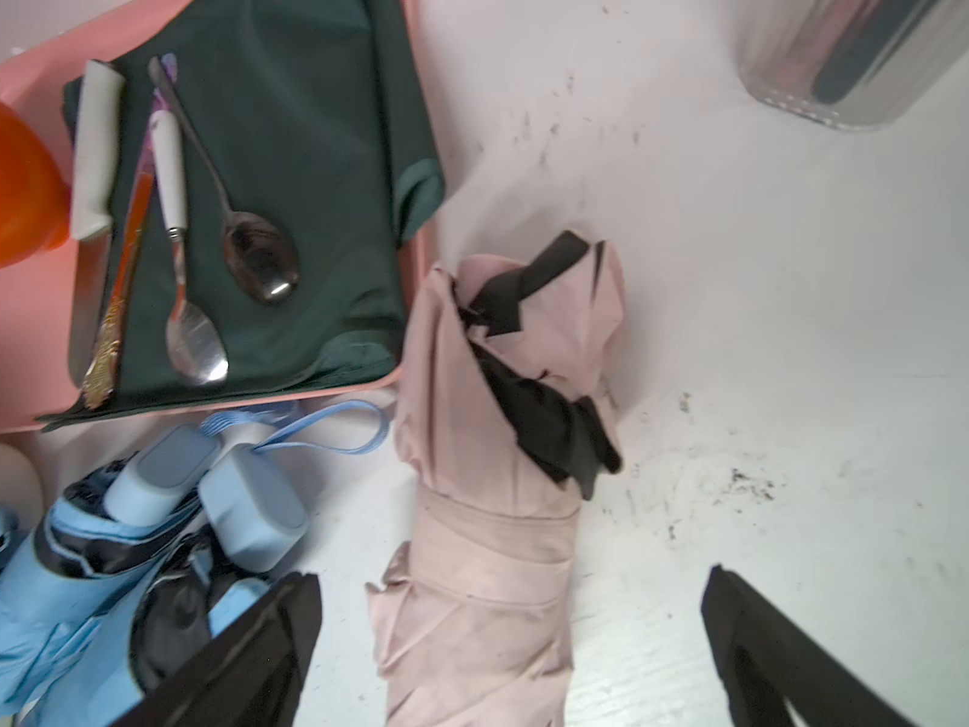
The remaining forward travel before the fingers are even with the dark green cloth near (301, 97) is 20.1 cm.
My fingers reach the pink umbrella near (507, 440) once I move 0.1 cm to the left, 0.3 cm up and 5.0 cm forward.
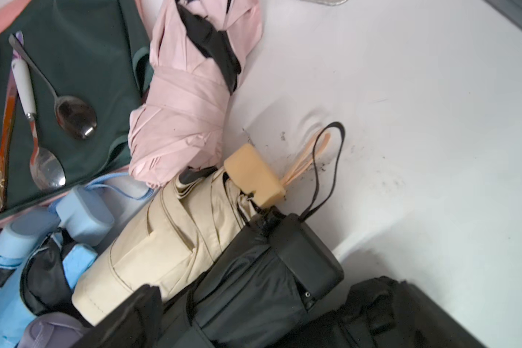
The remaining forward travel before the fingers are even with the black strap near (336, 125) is 14.0 cm.
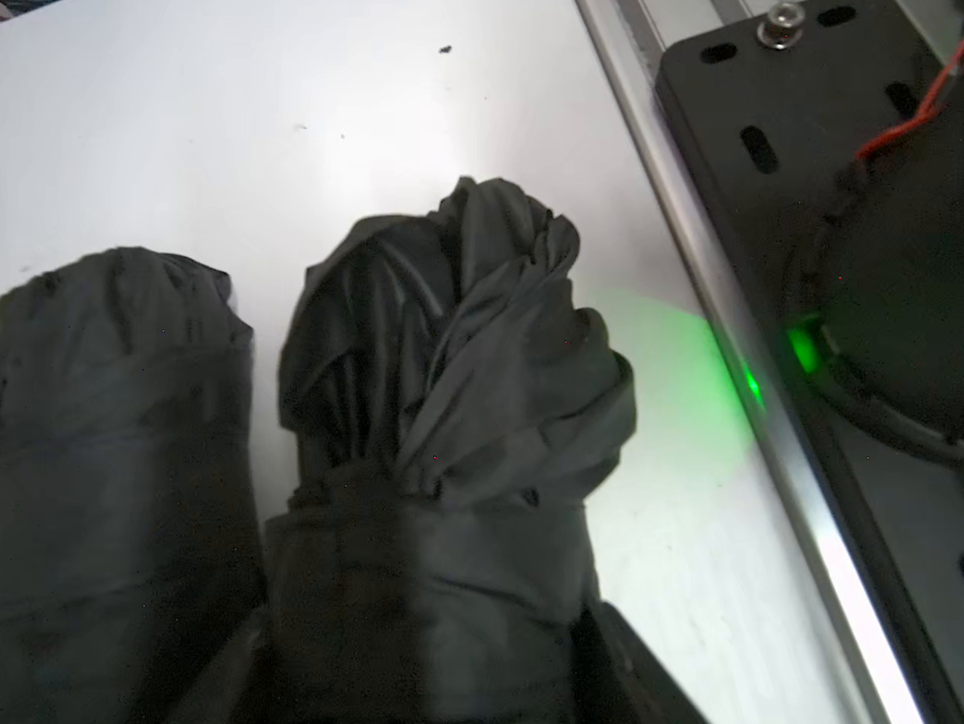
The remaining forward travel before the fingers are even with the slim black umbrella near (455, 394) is 1.0 cm.
